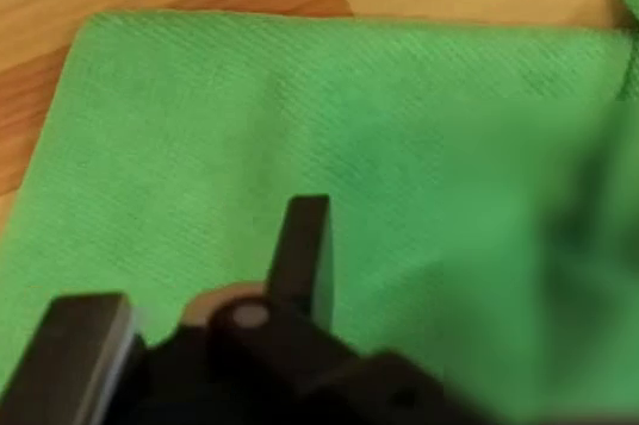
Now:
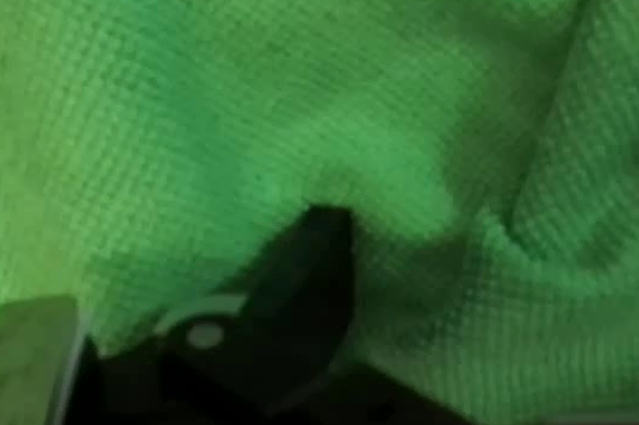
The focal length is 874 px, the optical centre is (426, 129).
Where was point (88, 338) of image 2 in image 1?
on the gripper
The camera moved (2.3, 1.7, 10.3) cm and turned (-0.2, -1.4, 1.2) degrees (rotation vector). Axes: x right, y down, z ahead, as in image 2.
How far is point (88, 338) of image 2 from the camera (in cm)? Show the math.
Match in image 1: it moves with the camera, so can't triangulate
Depth by eye ≈ 10.7 cm
